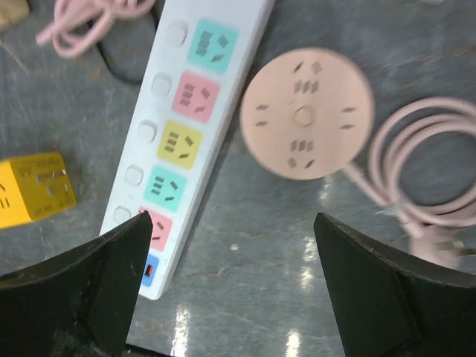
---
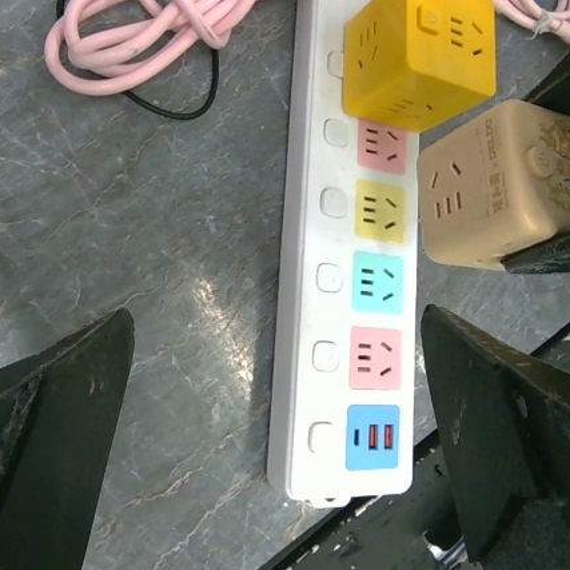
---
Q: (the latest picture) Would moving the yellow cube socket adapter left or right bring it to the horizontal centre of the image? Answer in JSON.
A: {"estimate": "left"}
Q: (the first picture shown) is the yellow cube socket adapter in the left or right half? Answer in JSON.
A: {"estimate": "left"}
